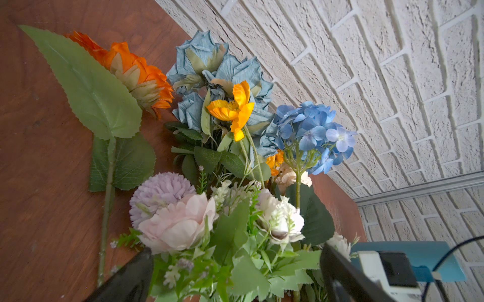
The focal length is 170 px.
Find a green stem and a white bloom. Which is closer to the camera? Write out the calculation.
Green stem: pixel (111, 147), depth ≈ 16.8 cm
White bloom: pixel (172, 231), depth ≈ 11.9 cm
Compare the depths: 11.9 < 16.8
Closer to the camera: white bloom
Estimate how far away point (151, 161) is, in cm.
19.1
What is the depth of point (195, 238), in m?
0.12
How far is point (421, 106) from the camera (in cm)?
44.2
